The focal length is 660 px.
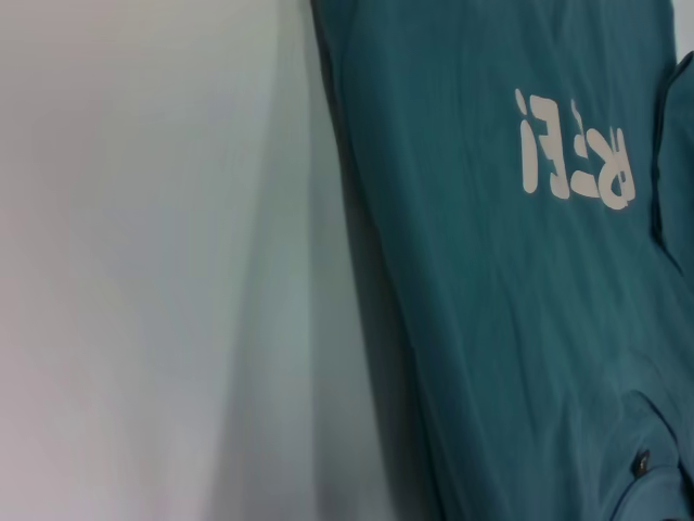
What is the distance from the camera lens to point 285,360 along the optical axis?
0.18 m

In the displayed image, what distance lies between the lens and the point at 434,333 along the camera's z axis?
0.640ft

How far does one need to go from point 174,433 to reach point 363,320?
7.5cm

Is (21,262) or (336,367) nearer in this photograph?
(21,262)

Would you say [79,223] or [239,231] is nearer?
[79,223]

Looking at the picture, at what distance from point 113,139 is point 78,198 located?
0.055ft

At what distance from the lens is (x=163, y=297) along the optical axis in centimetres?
15.1

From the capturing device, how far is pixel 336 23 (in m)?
0.21

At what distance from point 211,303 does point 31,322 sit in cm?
4.3

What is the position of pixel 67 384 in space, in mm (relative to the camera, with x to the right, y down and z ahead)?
(-54, 24, 132)

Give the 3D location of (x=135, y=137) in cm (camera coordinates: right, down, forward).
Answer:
(-4.7, -2.9, 15.3)

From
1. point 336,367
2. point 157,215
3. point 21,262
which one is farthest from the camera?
point 336,367

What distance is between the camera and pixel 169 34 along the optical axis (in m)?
0.17

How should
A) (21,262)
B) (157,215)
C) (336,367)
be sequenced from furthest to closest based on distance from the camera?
(336,367) → (157,215) → (21,262)

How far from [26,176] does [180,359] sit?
0.167 feet

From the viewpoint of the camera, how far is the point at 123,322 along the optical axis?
0.468 ft

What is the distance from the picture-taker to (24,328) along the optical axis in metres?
0.13

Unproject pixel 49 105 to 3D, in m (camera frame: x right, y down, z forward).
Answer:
(-0.060, -0.033, 0.138)

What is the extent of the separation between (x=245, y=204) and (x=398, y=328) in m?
0.07

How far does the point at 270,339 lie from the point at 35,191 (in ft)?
0.22

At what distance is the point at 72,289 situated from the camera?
5.34 inches

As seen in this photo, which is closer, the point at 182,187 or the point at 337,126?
the point at 182,187

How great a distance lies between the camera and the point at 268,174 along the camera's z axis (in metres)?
0.18
